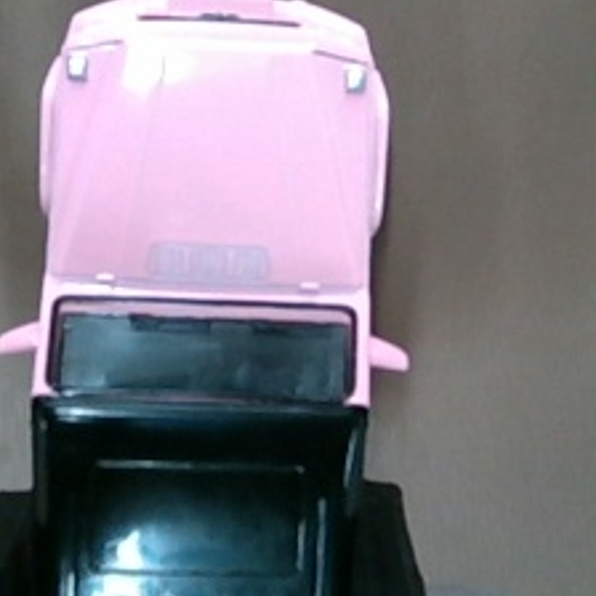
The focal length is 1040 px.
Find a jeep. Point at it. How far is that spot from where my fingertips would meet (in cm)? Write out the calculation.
Where the fingertips would meet: pixel (196, 542), depth ≈ 16.4 cm
Jeep: pixel (214, 182), depth ≈ 13.4 cm
Ahead = object depth - fingertip depth = 13.4 - 16.4 = -3.0 cm
Right of the fingertips ≈ 0.4 cm
Down from the fingertips ≈ -5.8 cm
Distance = sqrt(ahead^2 + right^2 + down^2) = sqrt((-3.0)^2 + 0.4^2 + (-5.8)^2) = 6.5 cm
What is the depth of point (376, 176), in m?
0.147
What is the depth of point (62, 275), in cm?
13.3
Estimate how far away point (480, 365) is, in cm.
17.5
